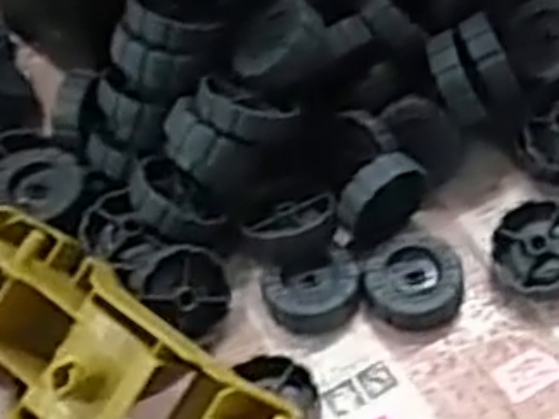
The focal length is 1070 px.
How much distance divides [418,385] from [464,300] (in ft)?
0.138

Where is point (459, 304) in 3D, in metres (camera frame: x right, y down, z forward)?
(0.072, 0.038, 0.422)

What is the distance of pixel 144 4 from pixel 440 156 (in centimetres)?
13.4

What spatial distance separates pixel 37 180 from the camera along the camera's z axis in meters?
0.450

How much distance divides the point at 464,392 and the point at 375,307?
0.160 feet

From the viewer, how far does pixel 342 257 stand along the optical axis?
1.404 feet

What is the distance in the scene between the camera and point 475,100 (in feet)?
1.396

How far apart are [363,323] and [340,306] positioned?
0.038 feet

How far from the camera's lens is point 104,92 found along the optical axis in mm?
446

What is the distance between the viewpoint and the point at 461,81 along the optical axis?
0.424 metres

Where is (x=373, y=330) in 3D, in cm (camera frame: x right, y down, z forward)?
(3.7, 4.7, 41.7)

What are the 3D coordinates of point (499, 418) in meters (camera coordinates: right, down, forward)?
(0.081, 0.077, 0.390)

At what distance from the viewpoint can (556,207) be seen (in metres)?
0.417

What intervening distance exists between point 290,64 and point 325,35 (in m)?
0.021

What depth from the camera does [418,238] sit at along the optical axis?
423mm

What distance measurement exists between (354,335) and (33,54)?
0.222 meters

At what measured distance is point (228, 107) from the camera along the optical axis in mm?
409

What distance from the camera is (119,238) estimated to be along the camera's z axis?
428 millimetres
